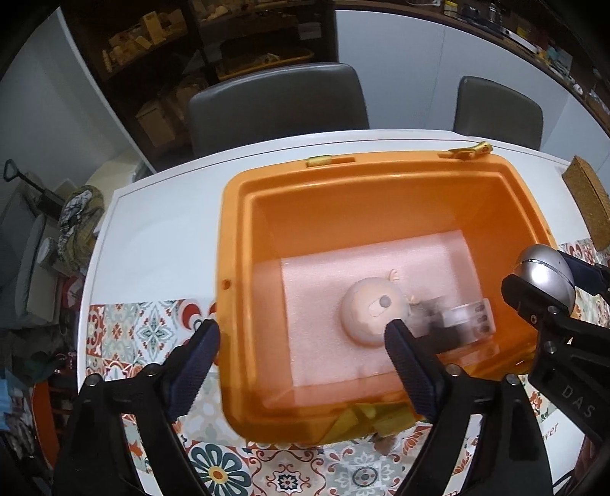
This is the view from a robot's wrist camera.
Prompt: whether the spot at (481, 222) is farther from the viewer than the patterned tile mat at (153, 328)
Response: nope

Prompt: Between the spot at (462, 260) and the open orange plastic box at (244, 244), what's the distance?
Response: 0.271 meters

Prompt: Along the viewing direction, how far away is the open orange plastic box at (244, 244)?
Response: 0.166 meters

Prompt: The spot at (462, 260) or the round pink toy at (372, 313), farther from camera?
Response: the spot at (462, 260)

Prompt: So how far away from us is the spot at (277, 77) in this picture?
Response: 0.363 meters

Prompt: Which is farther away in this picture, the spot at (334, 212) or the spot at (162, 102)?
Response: the spot at (162, 102)

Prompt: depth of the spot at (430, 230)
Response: 0.268 meters

